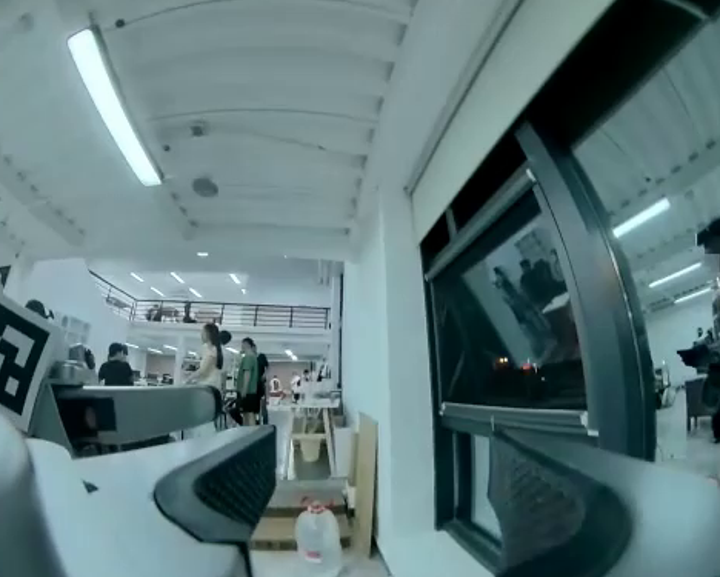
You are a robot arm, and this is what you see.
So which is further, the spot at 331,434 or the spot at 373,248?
the spot at 331,434
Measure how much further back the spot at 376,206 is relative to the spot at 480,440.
0.74 meters
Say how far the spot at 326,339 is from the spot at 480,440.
6.66 meters
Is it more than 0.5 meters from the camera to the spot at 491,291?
yes
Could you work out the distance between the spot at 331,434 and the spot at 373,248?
1.79 meters
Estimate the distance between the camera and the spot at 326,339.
7.38 meters
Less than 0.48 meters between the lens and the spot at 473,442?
no
